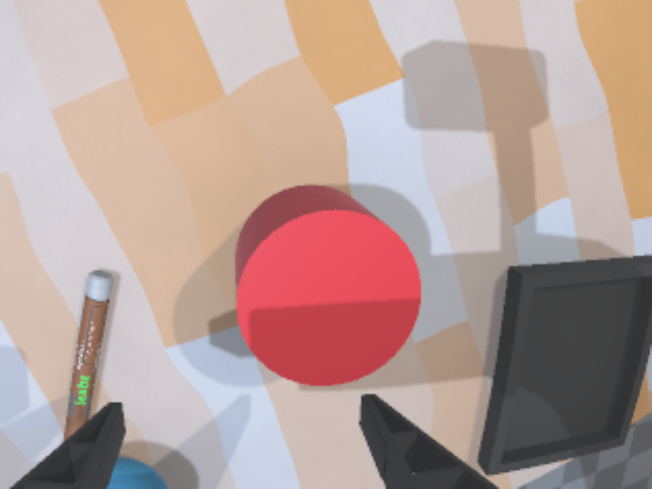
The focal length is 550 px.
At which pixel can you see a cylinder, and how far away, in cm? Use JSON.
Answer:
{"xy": [322, 287], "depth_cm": 16.1}

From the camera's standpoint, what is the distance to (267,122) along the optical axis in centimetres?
19.3

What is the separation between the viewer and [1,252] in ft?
0.614

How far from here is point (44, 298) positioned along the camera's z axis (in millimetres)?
195

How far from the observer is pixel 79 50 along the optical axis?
174mm

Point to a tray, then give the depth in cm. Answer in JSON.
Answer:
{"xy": [570, 360], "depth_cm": 24.0}

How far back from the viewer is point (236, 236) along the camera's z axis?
20.1 centimetres

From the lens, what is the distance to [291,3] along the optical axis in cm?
18.3

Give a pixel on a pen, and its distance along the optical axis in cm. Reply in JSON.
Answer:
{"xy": [87, 349], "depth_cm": 19.3}

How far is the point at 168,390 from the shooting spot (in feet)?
0.699
